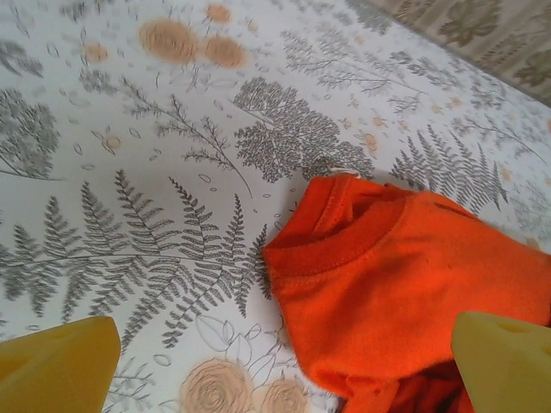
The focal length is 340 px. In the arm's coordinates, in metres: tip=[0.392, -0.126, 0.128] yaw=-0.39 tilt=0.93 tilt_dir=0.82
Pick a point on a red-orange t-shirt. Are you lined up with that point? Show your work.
Red-orange t-shirt: pixel (375, 266)
Going straight down, the gripper lands at: (199, 339)
Gap right in the picture: about 0.094 m
Gap up in the picture: about 0.040 m
Picture right, in the arm's axes = (cos(yaw), sin(yaw)) = (cos(-0.39), sin(-0.39)) = (0.925, -0.380)
Picture up, in the arm's axes = (-sin(yaw), cos(yaw)) = (0.380, 0.925)
Move = gap right * picture right + gap up * picture up = 0.094 * (0.925, -0.380) + 0.040 * (0.380, 0.925) = (0.102, 0.001) m
Target = tip + move = (0.392, -0.126) + (0.102, 0.001) = (0.494, -0.125) m
Distance to move = sqrt(0.102^2 + 0.001^2) = 0.102 m
Lined up (within 0.02 m)? 0.102 >= 0.02, so no
